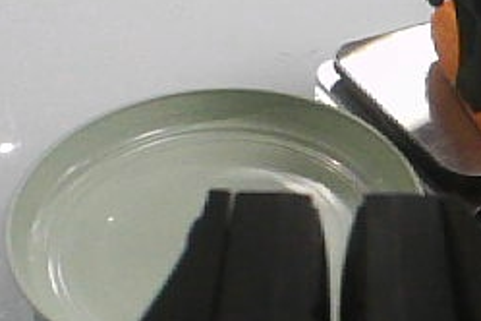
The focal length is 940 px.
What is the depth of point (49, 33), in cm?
64.2
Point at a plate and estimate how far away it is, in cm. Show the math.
Pixel: (107, 207)
Edges: (10, 254), (404, 159)
Span in the image = √((404 - 10)² + (254 - 159)²) = 405 px
True span ≈ 19.5 cm
Distance = focal length × true span / span in the image = 940 × 19.5 / 405 = 45.3 cm
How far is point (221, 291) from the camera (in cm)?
9.1
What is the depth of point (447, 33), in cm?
52.9
